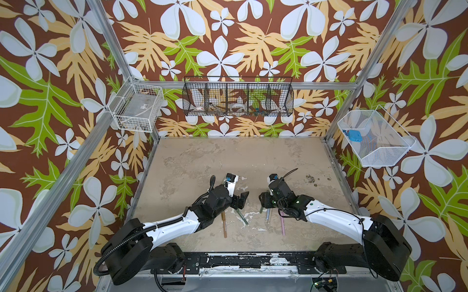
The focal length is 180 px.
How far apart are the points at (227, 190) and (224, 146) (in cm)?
55.9
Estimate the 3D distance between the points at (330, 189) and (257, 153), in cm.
45.7
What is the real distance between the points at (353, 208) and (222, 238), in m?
0.695
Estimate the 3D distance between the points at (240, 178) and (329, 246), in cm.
52.7
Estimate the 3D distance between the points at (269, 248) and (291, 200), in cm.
29.4
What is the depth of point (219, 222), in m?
0.872
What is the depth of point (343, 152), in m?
1.105
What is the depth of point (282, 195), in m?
0.663
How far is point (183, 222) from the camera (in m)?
0.545
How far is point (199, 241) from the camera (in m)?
0.818
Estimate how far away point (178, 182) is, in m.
1.016
